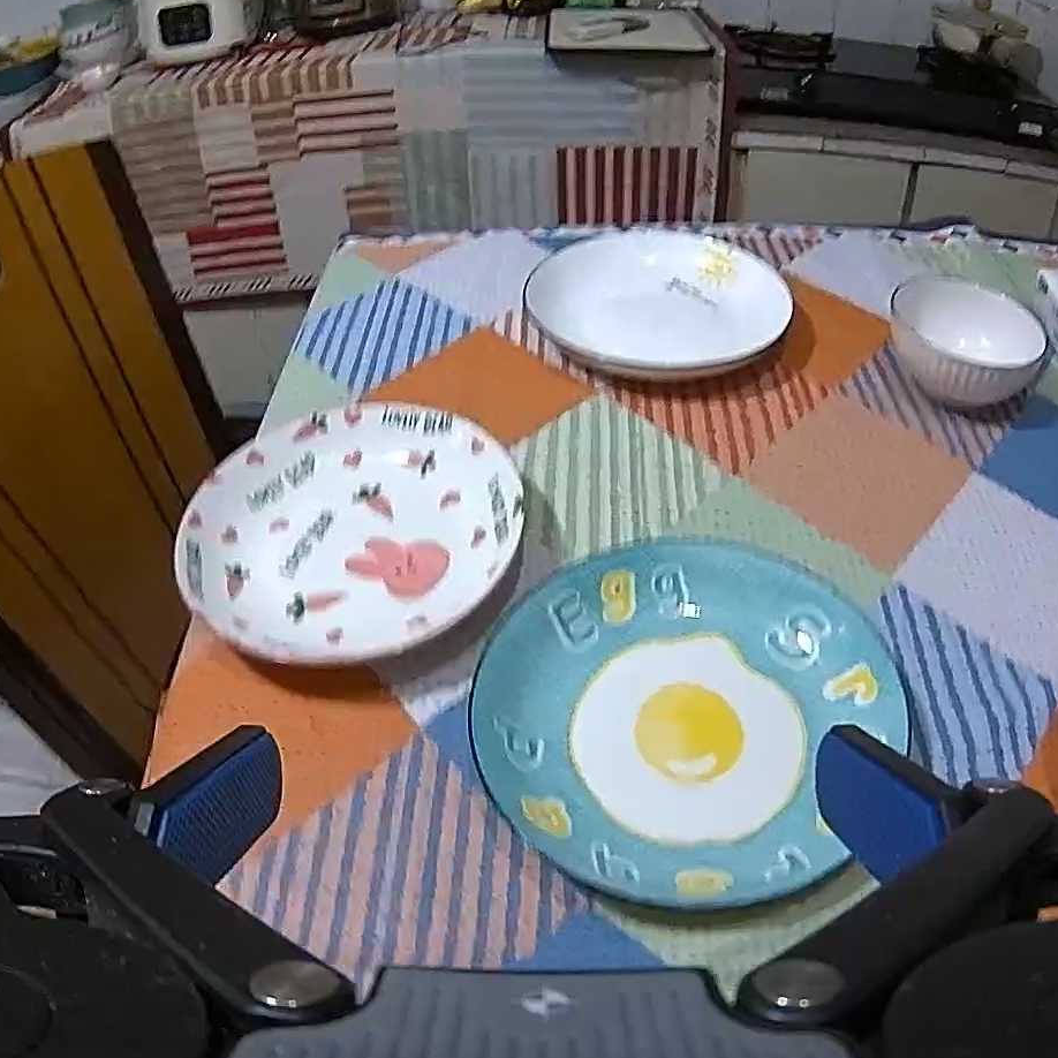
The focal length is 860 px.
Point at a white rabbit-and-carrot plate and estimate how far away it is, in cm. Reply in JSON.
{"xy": [352, 531], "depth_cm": 49.2}
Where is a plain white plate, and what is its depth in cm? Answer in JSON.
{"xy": [655, 307], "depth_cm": 65.6}
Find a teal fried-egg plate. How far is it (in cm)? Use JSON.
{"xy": [689, 722], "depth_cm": 39.1}
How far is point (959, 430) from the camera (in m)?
0.544
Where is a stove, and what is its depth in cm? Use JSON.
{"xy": [897, 82], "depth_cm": 134.3}
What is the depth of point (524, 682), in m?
0.400
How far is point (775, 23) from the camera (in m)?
1.574
